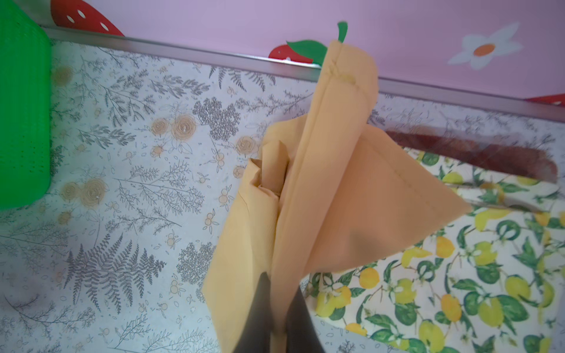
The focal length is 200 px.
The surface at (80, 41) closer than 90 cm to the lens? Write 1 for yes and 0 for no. 1
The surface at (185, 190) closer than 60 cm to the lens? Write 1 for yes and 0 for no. 1
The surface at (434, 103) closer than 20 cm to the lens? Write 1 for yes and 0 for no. 0
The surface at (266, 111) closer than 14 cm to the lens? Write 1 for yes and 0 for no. 0
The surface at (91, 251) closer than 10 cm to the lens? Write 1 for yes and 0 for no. 0
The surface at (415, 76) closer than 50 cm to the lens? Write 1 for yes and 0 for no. 1
